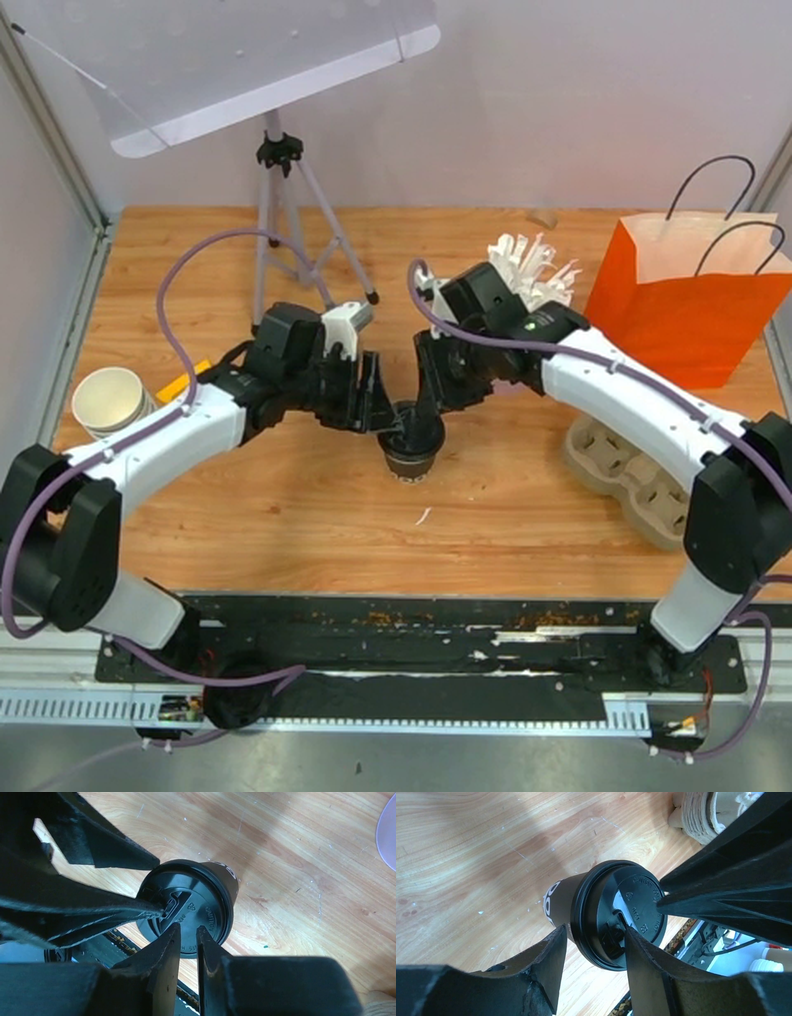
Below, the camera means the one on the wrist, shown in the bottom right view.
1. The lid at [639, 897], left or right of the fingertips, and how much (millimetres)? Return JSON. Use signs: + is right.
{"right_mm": 35}
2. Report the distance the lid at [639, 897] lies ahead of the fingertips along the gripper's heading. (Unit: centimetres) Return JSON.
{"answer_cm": 2.7}
